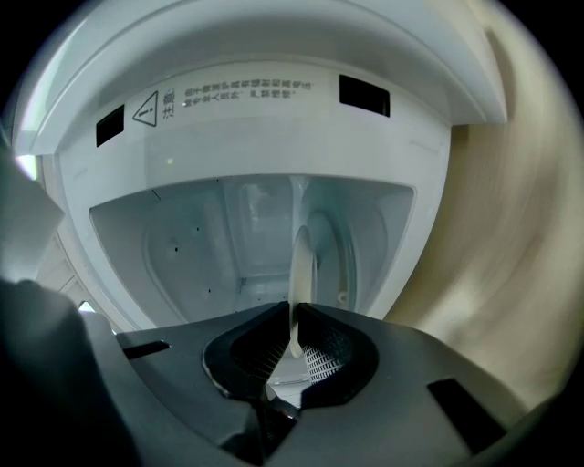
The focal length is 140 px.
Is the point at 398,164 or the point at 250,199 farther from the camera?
the point at 250,199

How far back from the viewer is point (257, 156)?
0.05 meters

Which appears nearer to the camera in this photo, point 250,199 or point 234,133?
point 234,133

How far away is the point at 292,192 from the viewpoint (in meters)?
0.30

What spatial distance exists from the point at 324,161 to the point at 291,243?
30.7 cm

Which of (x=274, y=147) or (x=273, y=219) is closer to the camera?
(x=274, y=147)

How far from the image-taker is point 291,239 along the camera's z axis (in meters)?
0.35

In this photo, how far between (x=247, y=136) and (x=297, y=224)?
28.3 cm

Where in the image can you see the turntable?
[339, 247]

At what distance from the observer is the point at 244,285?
13.53 inches

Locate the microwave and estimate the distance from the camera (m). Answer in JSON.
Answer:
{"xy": [275, 138], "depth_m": 0.050}

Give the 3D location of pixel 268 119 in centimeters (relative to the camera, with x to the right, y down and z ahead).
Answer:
(-1.0, -4.6, 4.6)

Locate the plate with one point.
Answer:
(301, 260)

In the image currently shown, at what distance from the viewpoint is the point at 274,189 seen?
0.30m

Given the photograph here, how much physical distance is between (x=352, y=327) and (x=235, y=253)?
0.33 metres

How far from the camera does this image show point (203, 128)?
0.141ft

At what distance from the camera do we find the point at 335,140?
52 mm

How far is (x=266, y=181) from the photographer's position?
11.39 inches

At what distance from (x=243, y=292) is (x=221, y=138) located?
35.6 cm

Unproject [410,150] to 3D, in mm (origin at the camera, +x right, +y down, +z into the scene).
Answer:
(65, -46, 56)
